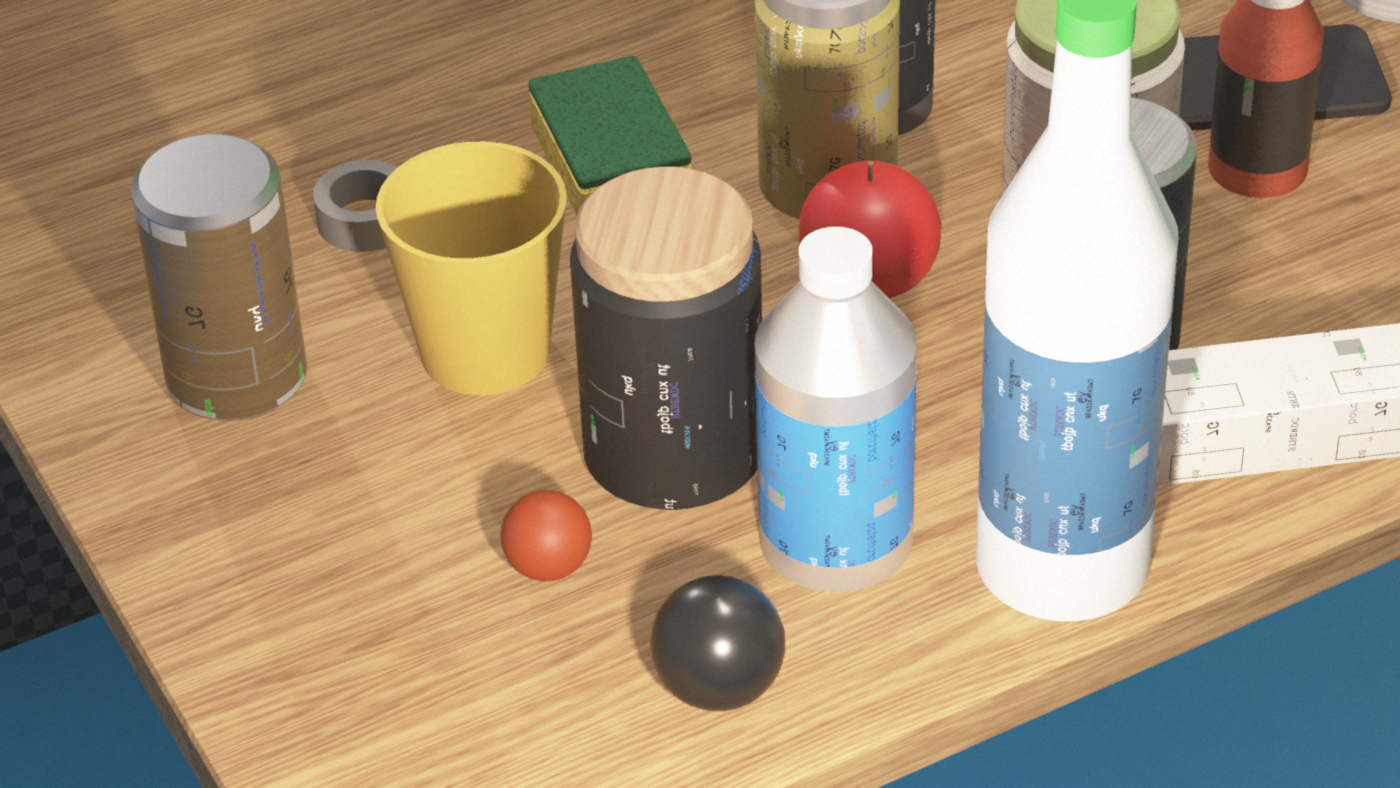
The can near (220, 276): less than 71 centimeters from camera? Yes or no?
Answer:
No.
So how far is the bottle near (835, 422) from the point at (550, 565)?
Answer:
15 centimeters.
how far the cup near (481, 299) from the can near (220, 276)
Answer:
12 centimeters.
